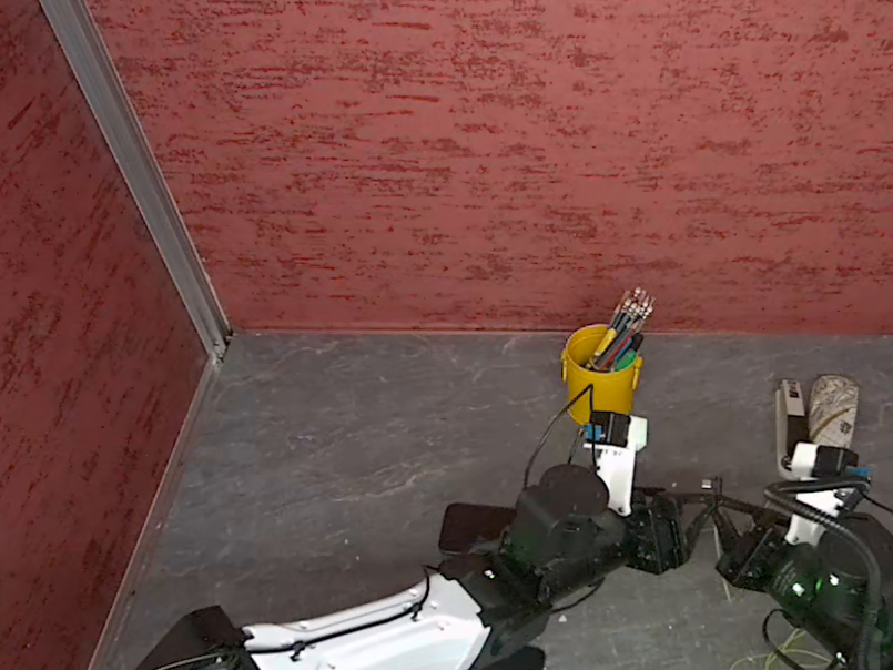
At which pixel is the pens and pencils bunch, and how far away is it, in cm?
(619, 346), 105.1 cm
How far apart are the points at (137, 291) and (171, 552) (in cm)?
34.8
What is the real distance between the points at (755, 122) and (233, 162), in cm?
67.0
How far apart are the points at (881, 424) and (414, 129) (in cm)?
74.8
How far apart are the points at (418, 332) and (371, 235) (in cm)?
18.3
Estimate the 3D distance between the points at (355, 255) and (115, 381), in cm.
35.5
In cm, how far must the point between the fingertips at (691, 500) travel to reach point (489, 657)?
27.5
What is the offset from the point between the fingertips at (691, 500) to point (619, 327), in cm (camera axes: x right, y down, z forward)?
-5.6, -19.8, 24.3
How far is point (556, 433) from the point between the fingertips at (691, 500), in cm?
36.4
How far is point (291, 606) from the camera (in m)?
0.96
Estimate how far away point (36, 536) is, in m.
0.86
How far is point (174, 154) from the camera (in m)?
1.03
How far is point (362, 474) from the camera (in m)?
1.08
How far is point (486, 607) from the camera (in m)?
0.61
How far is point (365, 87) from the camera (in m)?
0.96
